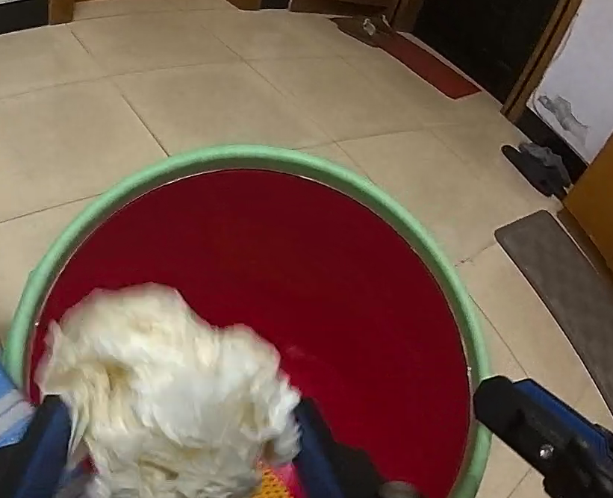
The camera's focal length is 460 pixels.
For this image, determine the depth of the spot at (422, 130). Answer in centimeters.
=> The estimated depth of the spot at (422, 130) from the camera is 163.0 centimeters.
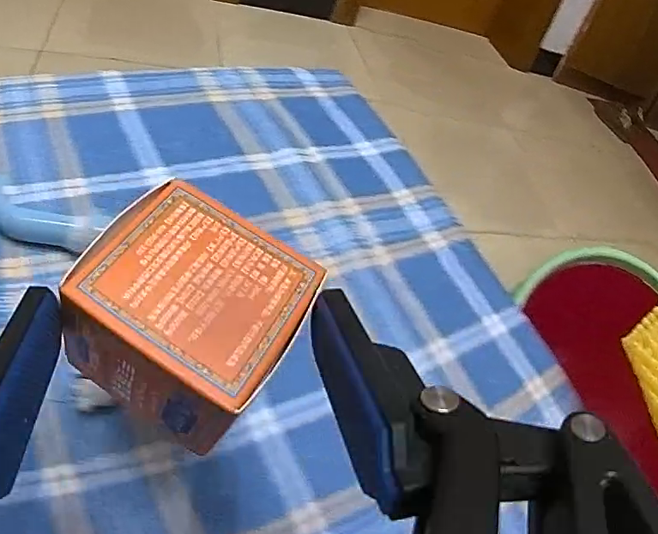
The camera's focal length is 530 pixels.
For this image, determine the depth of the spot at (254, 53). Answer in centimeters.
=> The estimated depth of the spot at (254, 53) from the camera is 147.1 centimeters.
